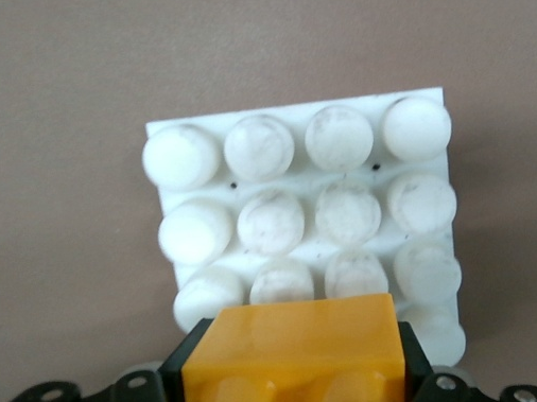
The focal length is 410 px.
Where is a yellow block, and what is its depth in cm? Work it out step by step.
Pixel: (301, 353)
Endpoints: (185, 363), (404, 363)
Size in the image = 404 - 185 = 219 px
Physical size ≈ 6.3 cm
Depth = focal length · physical size / size in the image = 410 · 6.3 / 219 = 11.8 cm
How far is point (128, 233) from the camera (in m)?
0.186
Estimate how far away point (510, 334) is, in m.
0.205
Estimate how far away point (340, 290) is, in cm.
16.8
